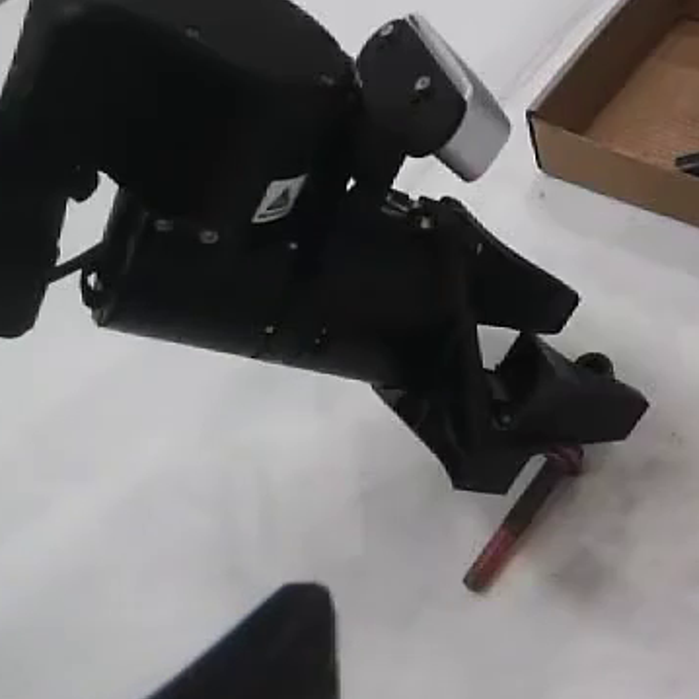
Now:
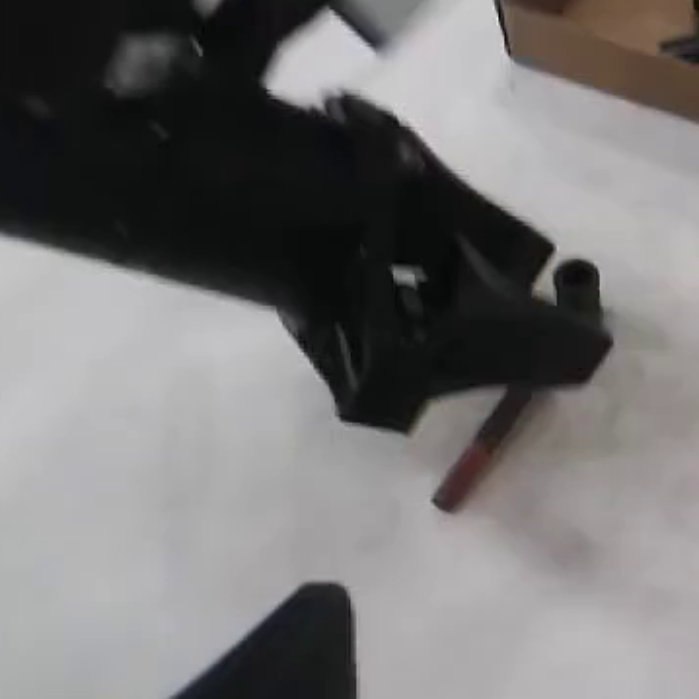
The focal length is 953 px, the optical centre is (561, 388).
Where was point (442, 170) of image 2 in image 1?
moved
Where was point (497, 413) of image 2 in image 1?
[522, 502]
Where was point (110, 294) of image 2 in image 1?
[174, 383]
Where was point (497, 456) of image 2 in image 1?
[522, 538]
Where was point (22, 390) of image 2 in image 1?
[94, 470]
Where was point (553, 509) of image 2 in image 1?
[573, 588]
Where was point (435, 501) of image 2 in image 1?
[465, 581]
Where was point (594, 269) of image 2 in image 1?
[610, 363]
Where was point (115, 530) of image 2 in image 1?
[176, 601]
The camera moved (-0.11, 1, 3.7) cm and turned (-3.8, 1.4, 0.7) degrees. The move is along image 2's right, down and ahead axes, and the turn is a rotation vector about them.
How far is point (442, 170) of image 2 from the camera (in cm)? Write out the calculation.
In image 1: it moved, so can't triangulate
Depth ≈ 31.6 cm
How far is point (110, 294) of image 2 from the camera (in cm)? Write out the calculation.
In image 1: (174, 383)
Lens distortion: small
Without the rotation = (174, 383) rotated by (3.8, -1.4, -0.7) degrees = (145, 324)
Disparity in x = 145 - 110 = 35 px
Pixels from centre = 145 - 561 = -416 px
Depth = (focal length · move right - pixels from centre · move ahead) / disparity = (953 · (-0.11) - (-416) · 3.7) / 35 = (-104.83 - (-1539.2)) / 35 = 1434.37 / 35 = 41.0 cm
